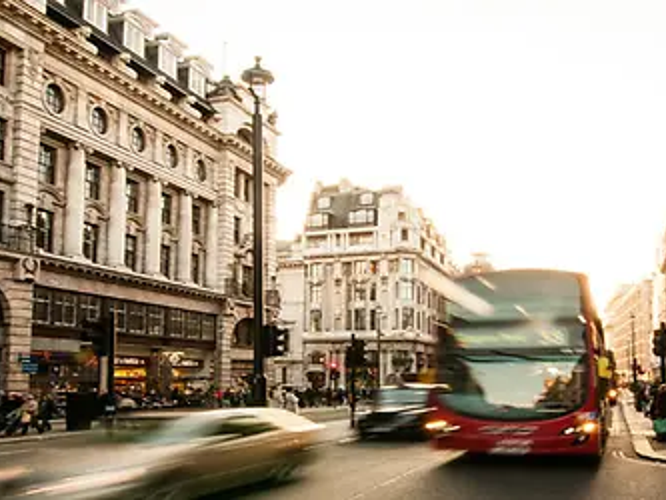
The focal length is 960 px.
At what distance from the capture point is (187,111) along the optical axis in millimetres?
46571

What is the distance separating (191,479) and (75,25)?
3174cm

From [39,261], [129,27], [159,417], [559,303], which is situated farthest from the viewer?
[129,27]

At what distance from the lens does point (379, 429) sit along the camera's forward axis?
2376 centimetres

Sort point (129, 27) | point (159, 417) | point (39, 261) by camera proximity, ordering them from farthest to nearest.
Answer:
point (129, 27) > point (39, 261) > point (159, 417)

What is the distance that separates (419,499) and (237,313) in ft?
129

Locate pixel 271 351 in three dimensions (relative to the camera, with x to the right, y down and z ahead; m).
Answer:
(-1.40, 2.28, 21.69)

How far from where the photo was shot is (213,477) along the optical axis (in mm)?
11017

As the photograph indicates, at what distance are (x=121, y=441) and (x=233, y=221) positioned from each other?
131 feet

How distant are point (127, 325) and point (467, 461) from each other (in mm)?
25811

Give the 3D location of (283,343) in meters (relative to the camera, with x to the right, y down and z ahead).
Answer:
(-1.13, 2.11, 21.80)

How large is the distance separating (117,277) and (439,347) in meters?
25.2

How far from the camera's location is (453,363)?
52.3ft

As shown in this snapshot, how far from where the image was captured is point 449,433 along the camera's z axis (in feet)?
51.7

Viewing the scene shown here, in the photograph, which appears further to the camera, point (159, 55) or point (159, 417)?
point (159, 55)

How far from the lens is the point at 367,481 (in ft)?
45.2

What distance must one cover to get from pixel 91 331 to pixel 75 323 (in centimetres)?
1723

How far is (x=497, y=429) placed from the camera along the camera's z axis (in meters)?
15.3

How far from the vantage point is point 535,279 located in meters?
16.1

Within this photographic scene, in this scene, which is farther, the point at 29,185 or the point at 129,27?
the point at 129,27

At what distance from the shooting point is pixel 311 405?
6069cm

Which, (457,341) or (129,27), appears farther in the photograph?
(129,27)

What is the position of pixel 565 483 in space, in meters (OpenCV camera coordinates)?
(3.25, 3.26, 13.47)
